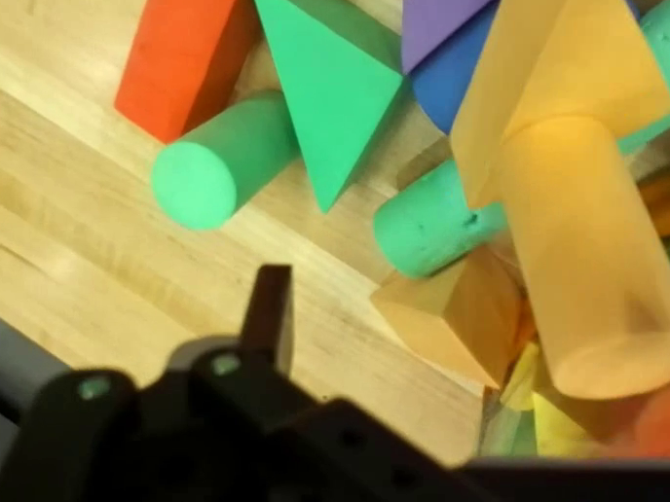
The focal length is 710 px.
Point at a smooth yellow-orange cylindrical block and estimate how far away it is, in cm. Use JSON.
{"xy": [599, 276], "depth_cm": 18.4}
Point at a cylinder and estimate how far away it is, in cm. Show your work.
Position in the image: (227, 158)
Edges: (204, 124), (250, 197)
Apparent size = sqrt((250 - 204)^2 + (197 - 124)^2) = 86 px
True size ≈ 3.4 cm
Depth = focal length * true size / apparent size = 710 * 3.4 / 86 = 28.1 cm
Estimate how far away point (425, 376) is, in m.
0.38
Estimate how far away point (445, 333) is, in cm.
27.8
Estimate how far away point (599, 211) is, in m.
0.20
